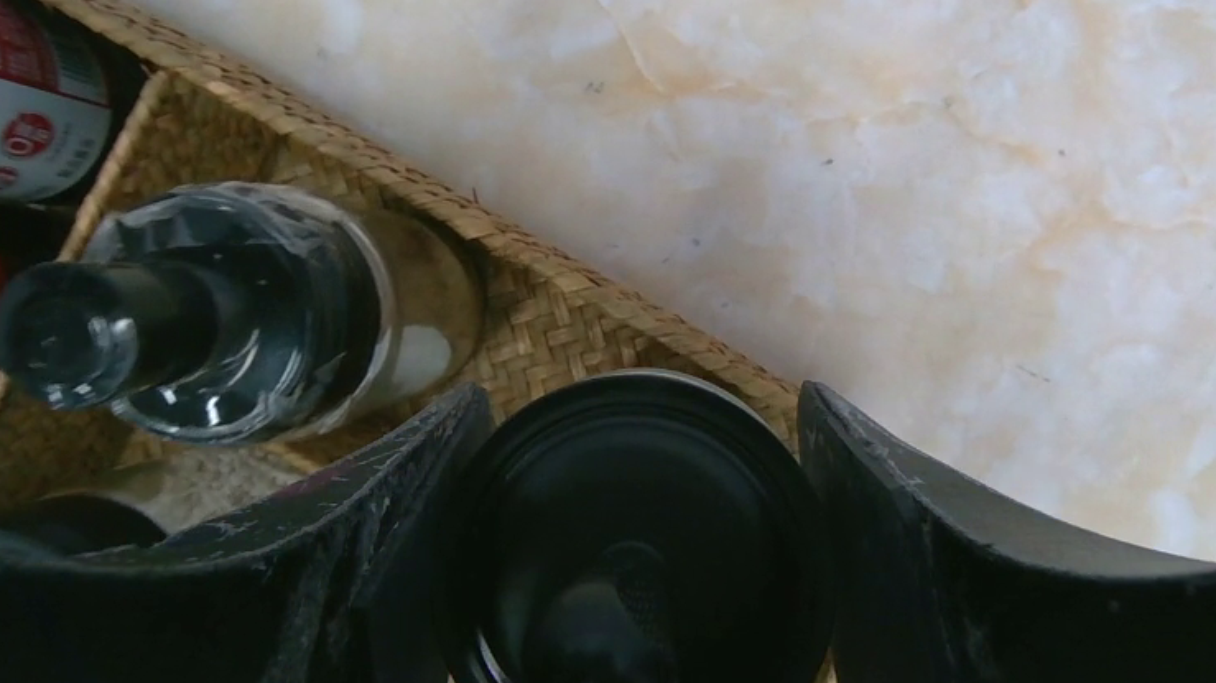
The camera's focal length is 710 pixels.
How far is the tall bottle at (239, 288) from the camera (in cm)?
15.0
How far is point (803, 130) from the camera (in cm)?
25.3
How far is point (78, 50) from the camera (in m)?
0.22
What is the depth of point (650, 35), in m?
0.25
